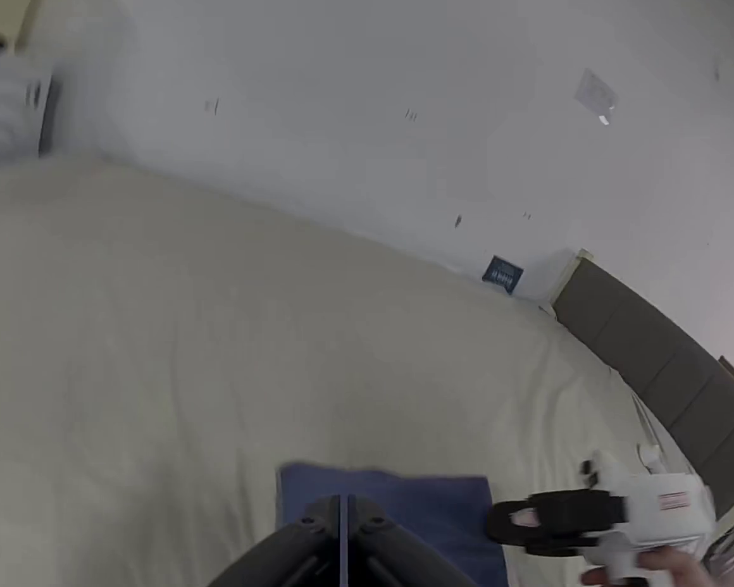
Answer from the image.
Prompt: Tell me the distance between the camera and the spot at (x=111, y=302). Reply in plain English.
Response: 39.1cm.

Prompt: The spot at (x=517, y=126) vs the spot at (x=148, y=443): how much deeper into the scene is the first? Reply in plain English.
Response: by 97.3cm

Prompt: distance from camera to the spot at (x=476, y=295)? Reply in plain English.
Response: 114.0cm, roughly.

Prompt: Does the spot at (x=73, y=177) sit beyond the 200cm mark from the camera? Reply YES or NO.
Response: NO

